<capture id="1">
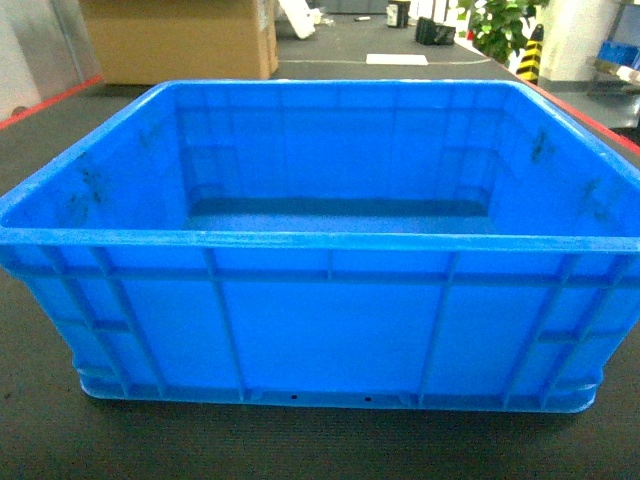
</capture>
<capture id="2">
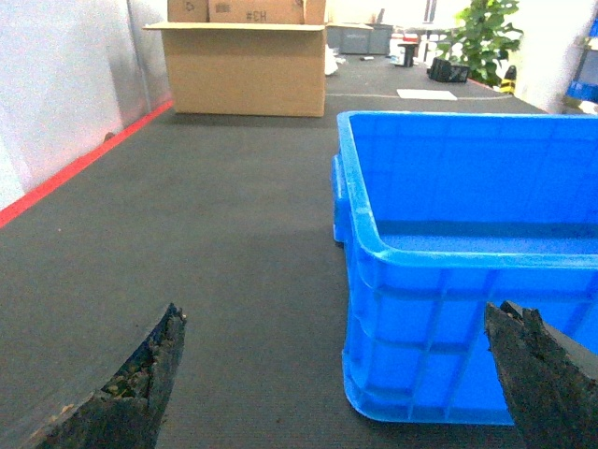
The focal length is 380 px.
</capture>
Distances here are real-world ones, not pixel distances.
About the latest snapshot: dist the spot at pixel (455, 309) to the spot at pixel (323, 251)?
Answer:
11.4in
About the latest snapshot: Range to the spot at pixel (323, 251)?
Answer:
20.5in
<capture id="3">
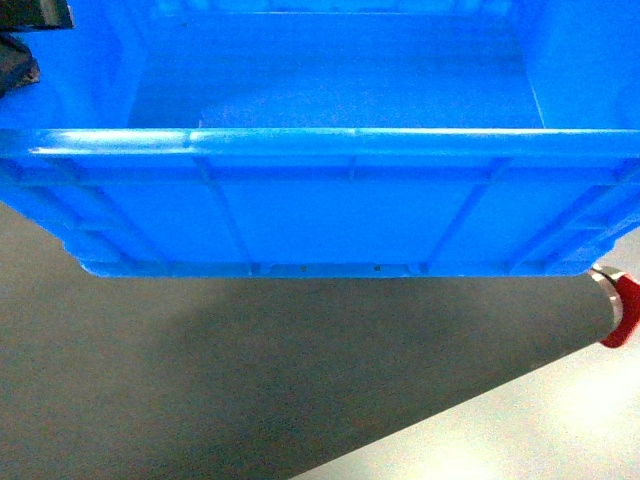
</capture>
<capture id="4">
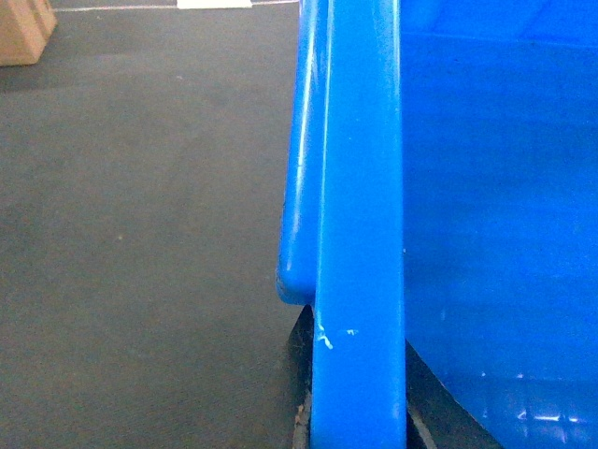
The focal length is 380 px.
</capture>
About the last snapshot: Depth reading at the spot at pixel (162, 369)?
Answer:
14.2in
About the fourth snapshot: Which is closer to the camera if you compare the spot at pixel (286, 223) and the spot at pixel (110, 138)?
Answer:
the spot at pixel (286, 223)
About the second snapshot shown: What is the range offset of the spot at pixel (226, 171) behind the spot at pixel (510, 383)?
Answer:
27.1in
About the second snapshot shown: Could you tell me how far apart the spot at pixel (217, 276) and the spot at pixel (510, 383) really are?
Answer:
16.2in
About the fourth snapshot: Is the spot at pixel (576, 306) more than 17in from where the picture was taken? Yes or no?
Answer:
no
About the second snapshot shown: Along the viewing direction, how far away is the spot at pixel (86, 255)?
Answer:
20.2in
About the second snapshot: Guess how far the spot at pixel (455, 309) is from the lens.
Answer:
9.6in
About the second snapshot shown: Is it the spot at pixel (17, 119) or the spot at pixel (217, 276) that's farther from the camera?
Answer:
the spot at pixel (17, 119)
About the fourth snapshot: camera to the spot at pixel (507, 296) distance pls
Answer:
8.8in
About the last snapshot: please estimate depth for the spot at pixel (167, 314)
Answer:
15.7in
